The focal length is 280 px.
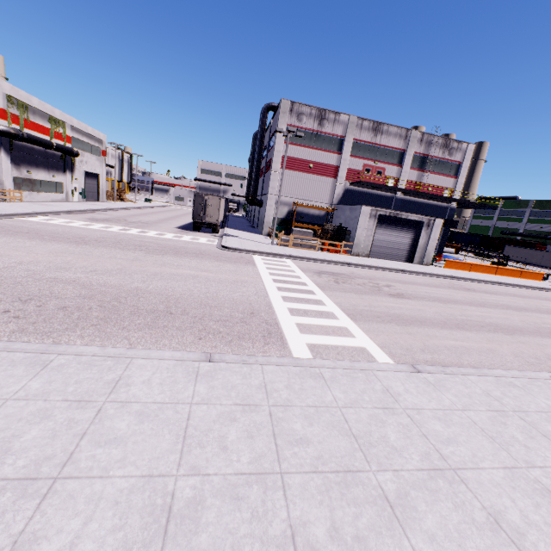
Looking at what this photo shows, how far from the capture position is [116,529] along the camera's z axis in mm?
2727

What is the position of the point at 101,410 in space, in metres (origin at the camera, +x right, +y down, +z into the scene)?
(-2.61, 2.02, 4.12)

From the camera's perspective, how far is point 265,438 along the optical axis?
4.08 meters

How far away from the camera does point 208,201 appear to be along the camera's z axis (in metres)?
27.9

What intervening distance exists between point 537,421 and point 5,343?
10586 millimetres

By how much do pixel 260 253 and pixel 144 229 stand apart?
11.5 metres

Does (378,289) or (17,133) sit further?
(17,133)

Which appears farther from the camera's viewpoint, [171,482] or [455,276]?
[455,276]

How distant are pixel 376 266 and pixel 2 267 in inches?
889

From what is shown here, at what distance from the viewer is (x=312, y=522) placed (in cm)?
307

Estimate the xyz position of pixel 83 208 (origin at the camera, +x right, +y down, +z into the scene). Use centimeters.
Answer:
(-2183, -760, 3139)

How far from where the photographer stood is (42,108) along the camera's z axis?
102 ft

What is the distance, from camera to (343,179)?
33125 mm

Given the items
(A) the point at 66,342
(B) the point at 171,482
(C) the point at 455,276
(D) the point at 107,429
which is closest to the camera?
(B) the point at 171,482

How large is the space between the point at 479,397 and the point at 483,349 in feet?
14.1

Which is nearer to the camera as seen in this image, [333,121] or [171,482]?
[171,482]

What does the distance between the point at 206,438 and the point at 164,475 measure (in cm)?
71

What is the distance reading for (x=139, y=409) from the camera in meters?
4.25

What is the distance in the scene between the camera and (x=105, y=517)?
2.81 metres

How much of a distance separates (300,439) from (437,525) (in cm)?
186

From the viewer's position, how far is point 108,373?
16.2ft

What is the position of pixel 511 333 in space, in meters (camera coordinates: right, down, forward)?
(10.08, 2.48, 11.75)

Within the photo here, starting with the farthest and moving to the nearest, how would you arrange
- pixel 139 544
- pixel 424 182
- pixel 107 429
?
pixel 424 182
pixel 107 429
pixel 139 544
